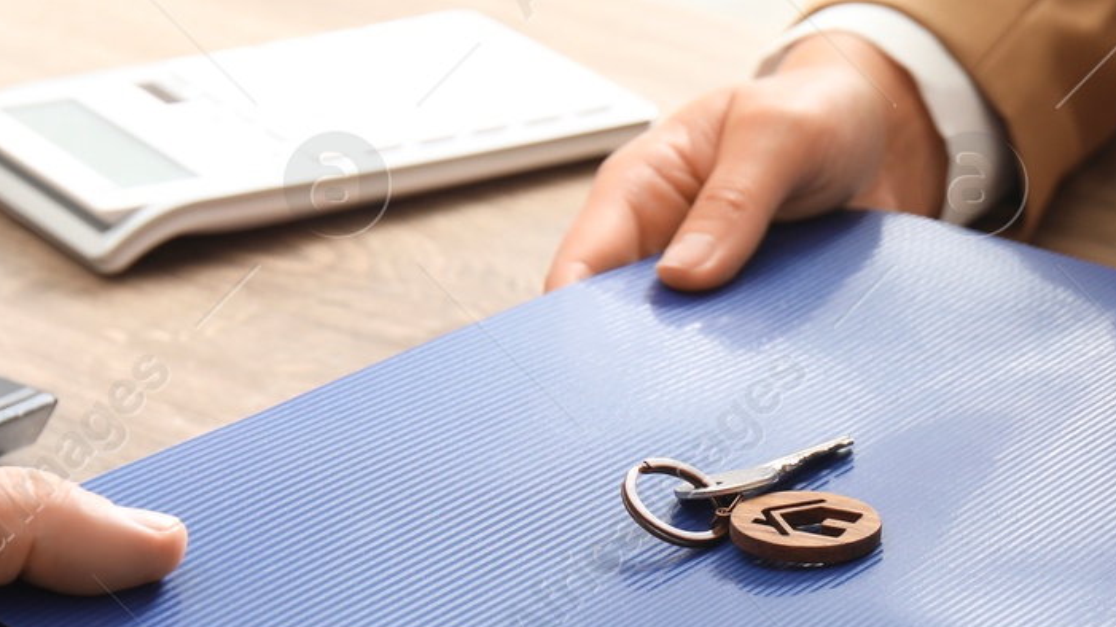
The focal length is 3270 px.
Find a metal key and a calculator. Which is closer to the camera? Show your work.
Metal key: at (761, 475), depth ≈ 69.6 cm
Calculator: at (280, 131), depth ≈ 95.7 cm
Comparison: 69.6 < 95.7
Answer: metal key
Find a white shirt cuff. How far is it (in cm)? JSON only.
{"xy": [936, 96], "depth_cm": 93.0}
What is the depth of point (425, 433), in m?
0.72
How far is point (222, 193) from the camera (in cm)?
90.3
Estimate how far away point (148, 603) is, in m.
0.66
